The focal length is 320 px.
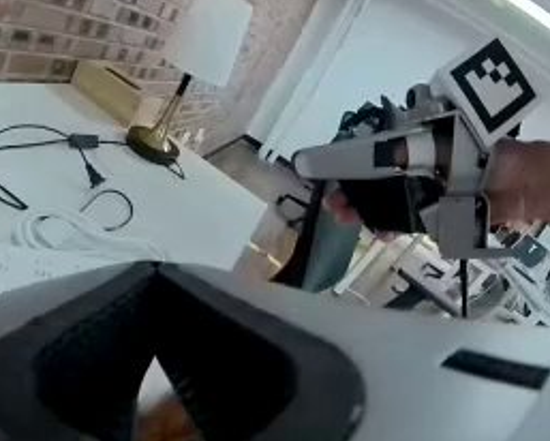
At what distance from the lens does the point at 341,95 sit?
3483 mm

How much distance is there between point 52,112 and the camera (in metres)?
0.520

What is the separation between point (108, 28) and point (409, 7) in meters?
3.539

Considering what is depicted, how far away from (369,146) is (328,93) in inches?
138.75

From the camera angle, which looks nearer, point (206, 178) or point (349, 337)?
point (349, 337)

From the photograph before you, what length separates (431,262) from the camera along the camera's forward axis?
13.038 ft

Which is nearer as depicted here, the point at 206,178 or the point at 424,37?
the point at 206,178

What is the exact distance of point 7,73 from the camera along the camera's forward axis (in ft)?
1.539

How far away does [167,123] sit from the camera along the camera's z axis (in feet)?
2.153

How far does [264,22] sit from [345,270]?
5.298ft

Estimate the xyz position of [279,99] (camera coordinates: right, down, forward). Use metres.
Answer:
(0.100, -1.339, 3.590)

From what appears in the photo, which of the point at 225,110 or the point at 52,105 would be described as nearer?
the point at 52,105

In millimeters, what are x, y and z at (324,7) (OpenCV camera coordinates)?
(698, -2250, 3194)

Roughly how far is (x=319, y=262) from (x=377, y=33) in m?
3.238

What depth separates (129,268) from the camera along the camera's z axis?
0.101 m

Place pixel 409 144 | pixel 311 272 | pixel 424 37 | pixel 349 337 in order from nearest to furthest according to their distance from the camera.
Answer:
pixel 349 337 < pixel 409 144 < pixel 311 272 < pixel 424 37

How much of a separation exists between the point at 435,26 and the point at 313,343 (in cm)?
405.8

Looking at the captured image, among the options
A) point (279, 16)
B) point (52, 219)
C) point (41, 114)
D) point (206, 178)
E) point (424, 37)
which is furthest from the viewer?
point (424, 37)

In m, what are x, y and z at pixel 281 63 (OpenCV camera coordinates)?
(0.149, -1.646, 3.286)

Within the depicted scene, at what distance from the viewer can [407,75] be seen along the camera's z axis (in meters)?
3.365

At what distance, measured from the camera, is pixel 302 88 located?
3.432 metres

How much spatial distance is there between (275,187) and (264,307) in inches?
134.42

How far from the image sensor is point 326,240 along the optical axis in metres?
0.867
